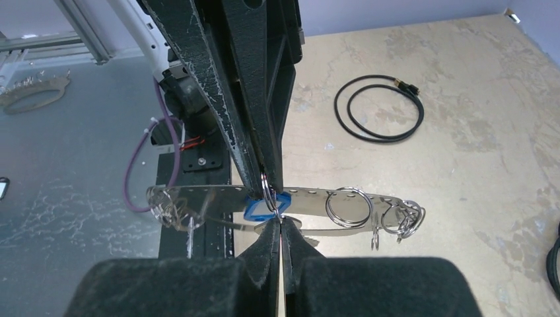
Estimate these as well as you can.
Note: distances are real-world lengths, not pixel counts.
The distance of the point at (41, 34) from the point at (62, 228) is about fifty-seven centimetres.
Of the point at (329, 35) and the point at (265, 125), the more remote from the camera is the point at (329, 35).
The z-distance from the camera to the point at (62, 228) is forty-six centimetres.
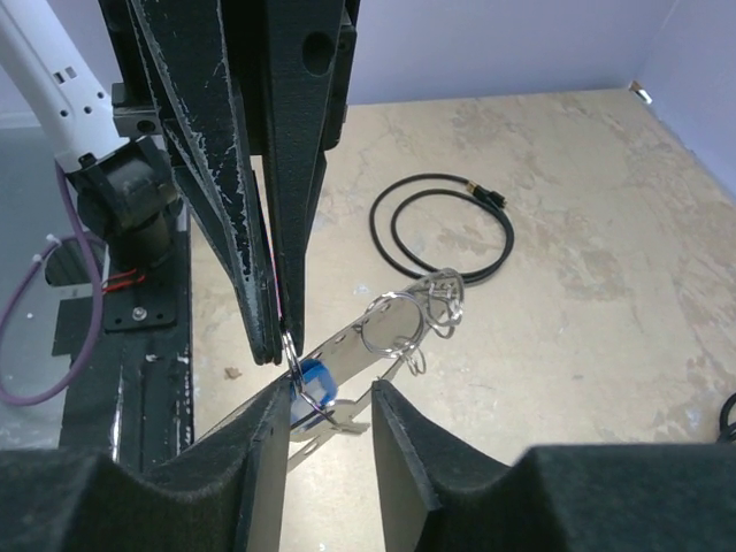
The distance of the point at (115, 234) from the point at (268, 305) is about thirty-nine centimetres.
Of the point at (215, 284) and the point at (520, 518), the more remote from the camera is the point at (215, 284).
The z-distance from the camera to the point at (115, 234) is forty-six centimetres.
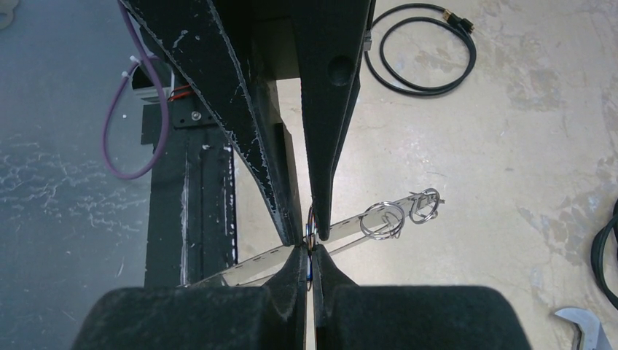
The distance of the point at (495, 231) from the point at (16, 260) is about sixty-one centimetres.
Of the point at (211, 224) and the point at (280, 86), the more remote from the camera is the point at (280, 86).
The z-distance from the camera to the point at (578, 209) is forty centimetres.
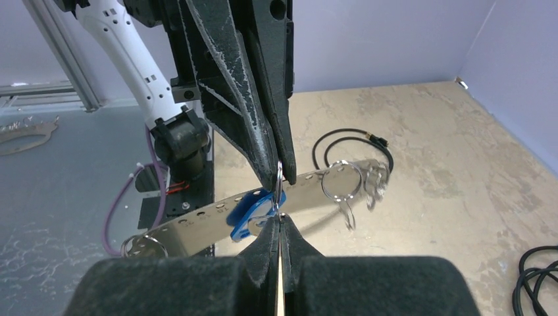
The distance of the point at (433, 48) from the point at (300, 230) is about sixty-six centimetres.
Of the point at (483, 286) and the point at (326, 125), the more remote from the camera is the point at (326, 125).
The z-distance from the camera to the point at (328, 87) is eighty-two centimetres.
